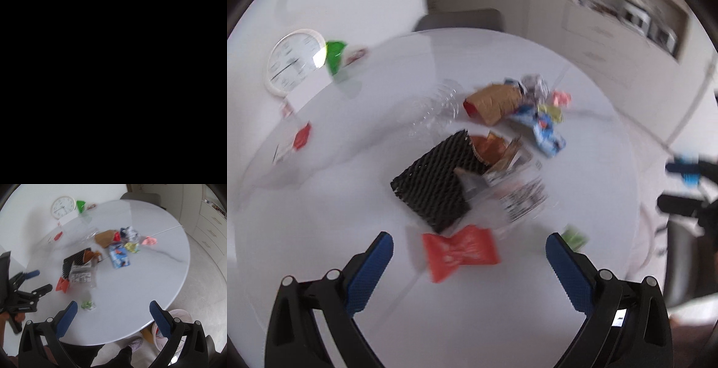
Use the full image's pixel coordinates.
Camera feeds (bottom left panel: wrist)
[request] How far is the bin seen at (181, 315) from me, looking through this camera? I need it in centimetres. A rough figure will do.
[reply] Approximately 36 centimetres.
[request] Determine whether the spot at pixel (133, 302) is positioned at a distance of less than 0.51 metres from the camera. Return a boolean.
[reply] True
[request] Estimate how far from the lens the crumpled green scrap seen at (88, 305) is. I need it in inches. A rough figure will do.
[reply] Approximately 8 inches.
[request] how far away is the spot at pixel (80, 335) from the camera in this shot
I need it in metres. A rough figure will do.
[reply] Approximately 0.20 metres.
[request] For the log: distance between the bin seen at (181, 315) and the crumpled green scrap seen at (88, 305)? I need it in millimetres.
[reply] Approximately 513 millimetres.
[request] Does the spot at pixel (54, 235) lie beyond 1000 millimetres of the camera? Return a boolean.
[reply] False
